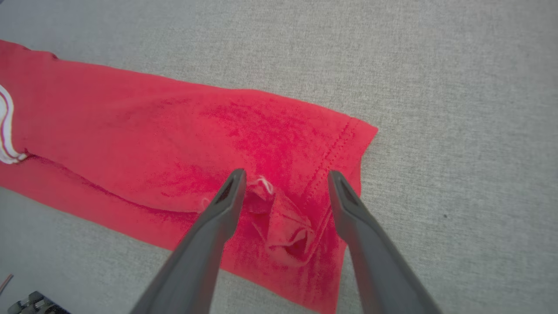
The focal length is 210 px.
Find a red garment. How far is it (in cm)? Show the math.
Location: (136, 140)
Edge pixels: (151, 243), (189, 83)
Apparent size = √((189 - 151)² + (243 - 83)²) = 164 px
True size ≈ 12.6 cm
Depth = focal length × true size / apparent size = 210 × 12.6 / 164 = 16.1 cm
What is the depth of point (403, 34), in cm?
15.7
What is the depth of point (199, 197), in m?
0.148
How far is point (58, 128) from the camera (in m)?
0.187
